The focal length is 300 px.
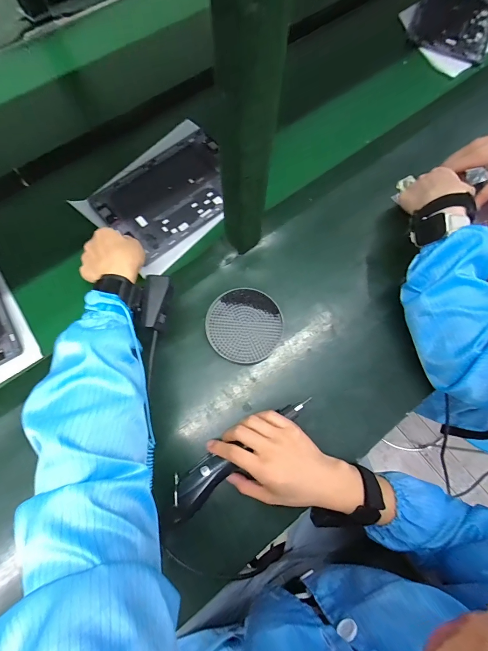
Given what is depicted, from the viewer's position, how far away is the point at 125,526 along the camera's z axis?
0.779 feet

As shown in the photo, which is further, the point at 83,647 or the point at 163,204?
the point at 163,204

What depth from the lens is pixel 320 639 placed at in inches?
10.47

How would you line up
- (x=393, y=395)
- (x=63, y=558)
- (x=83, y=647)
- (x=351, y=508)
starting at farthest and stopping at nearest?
(x=393, y=395), (x=351, y=508), (x=63, y=558), (x=83, y=647)

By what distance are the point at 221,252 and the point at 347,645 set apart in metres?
0.469

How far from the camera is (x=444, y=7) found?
674mm

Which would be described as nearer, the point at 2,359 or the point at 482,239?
the point at 482,239

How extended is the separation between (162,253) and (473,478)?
1.331 m

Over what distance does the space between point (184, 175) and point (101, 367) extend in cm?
41.5

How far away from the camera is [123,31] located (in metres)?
0.754

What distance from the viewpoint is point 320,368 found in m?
0.461

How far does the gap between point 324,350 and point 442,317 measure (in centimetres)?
16.2

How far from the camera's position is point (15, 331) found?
0.458m

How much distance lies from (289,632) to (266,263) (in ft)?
1.418

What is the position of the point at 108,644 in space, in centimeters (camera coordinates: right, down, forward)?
(-8.0, 18.8, 17.8)

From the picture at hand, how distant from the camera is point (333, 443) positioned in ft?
1.442

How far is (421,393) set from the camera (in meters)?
0.438

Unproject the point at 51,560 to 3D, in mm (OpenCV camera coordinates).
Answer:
(-133, 162, 208)

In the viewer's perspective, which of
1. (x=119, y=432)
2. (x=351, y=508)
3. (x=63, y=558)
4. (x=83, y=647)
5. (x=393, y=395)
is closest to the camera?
(x=83, y=647)

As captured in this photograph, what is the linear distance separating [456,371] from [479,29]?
0.786 metres

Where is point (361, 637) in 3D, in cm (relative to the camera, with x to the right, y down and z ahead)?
(10.1, 27.0, 26.1)

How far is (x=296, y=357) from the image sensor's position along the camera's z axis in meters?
0.459

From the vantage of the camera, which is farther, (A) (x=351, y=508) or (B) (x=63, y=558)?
(A) (x=351, y=508)
